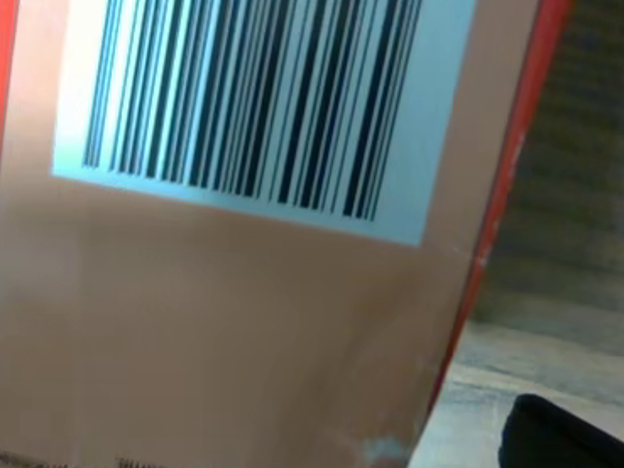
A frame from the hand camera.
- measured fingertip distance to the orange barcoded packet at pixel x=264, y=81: 6.3 cm.
